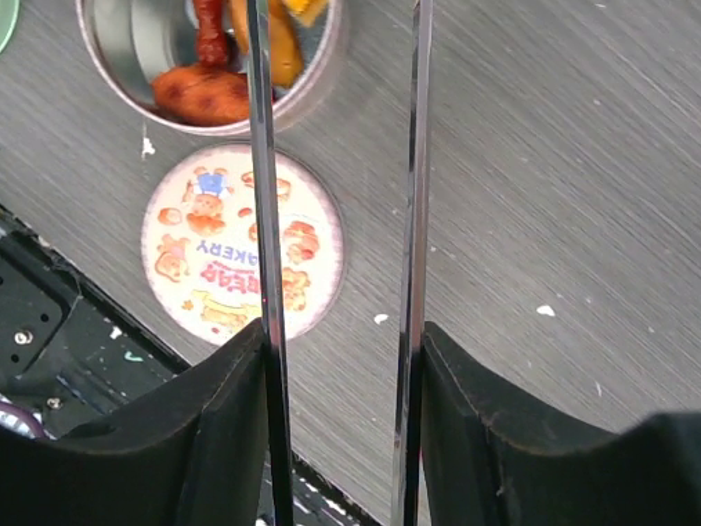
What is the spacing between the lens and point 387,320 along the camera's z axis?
14.16 inches

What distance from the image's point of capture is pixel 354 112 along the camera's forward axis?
0.34 m

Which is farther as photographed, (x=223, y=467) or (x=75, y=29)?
(x=75, y=29)

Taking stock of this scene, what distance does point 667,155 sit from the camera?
12.78 inches

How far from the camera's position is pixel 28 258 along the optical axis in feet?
1.23

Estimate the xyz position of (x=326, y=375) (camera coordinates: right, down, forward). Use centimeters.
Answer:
(-1.6, 7.7, 37.1)

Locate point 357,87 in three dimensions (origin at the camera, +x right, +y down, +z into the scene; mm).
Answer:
(4, -107, 334)

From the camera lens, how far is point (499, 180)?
13.25 inches

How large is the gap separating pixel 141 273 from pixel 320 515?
0.702 feet

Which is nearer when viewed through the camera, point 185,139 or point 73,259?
point 185,139

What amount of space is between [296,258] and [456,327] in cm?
11.4

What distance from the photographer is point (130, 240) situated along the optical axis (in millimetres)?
366

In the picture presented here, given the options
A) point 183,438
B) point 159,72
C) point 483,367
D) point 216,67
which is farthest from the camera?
point 159,72

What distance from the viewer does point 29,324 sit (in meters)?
0.38

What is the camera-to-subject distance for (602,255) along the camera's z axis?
33.9 centimetres

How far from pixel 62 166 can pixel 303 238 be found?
17.2 centimetres

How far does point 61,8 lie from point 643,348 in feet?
1.41

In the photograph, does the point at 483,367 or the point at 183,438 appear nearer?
the point at 183,438

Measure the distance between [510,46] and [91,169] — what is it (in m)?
0.28

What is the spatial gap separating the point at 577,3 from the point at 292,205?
205 millimetres

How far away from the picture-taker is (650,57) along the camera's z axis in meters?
0.32

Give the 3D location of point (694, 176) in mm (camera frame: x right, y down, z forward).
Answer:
(208, -52, 325)

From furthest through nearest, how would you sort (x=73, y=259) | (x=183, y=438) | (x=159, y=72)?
1. (x=73, y=259)
2. (x=159, y=72)
3. (x=183, y=438)
